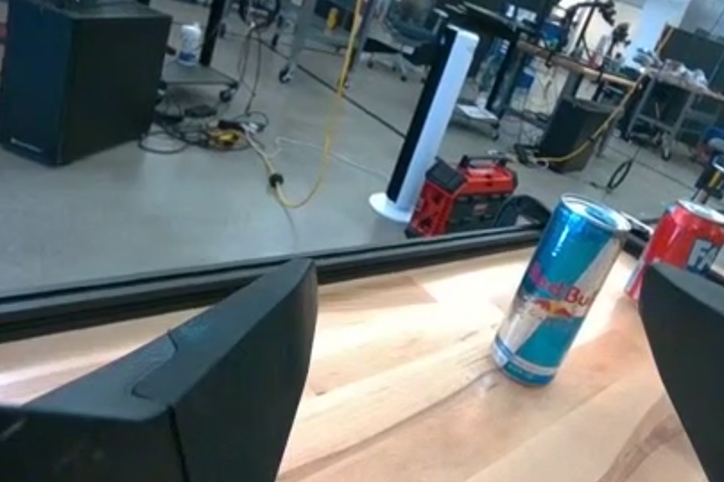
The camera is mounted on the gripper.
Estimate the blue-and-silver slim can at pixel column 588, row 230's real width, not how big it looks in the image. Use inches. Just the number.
1.9
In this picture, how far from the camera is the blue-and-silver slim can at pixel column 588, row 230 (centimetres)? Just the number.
37.9
